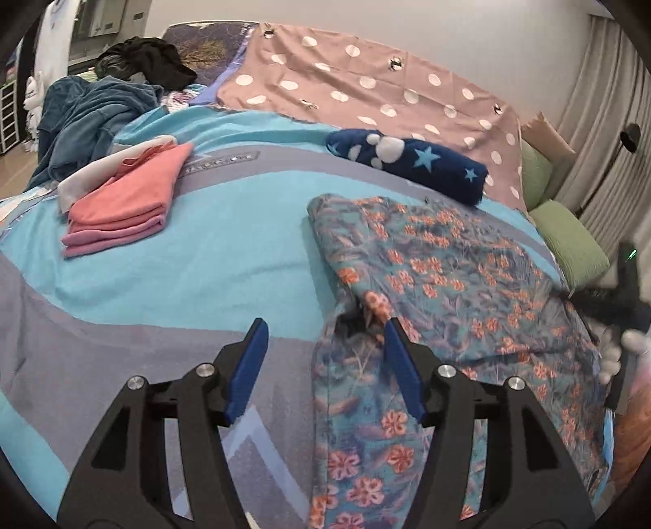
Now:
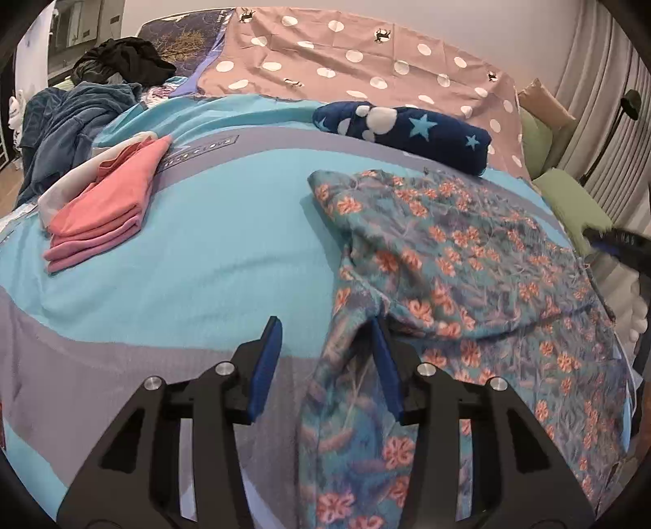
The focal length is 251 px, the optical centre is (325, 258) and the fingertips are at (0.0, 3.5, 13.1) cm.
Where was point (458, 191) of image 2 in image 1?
[453, 219]
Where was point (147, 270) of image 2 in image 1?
[170, 265]
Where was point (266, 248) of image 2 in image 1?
[274, 257]
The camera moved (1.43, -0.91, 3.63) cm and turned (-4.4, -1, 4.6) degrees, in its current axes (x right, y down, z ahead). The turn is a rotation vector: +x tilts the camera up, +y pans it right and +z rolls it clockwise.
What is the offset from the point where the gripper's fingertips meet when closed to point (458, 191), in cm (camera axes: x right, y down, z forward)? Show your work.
Same point in image 1: (453, 219)
Lens distortion: too large to triangulate
Depth by eye: about 28.4 cm
Right of the camera: about 17.2 cm
Down from the camera: about -8.7 cm
Offset = (right, down, depth) - fingertips = (17.2, -8.7, 28.4) - (0.0, 3.5, 13.1) = (17.2, -12.2, 15.3) cm
Would the fingertips close on that exact spot? no
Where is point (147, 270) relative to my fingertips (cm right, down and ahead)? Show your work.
Same point in image 1: (170, 265)
Lens distortion: too large to triangulate
Depth by eye: about 17.2 cm
Right of the camera: about -15.1 cm
Down from the camera: about 1.0 cm
Offset = (right, down, depth) - fingertips = (-15.1, 1.0, 17.2) - (0.0, 3.5, 13.1) = (-15.1, -2.5, 4.1) cm
Would the fingertips close on that exact spot? no
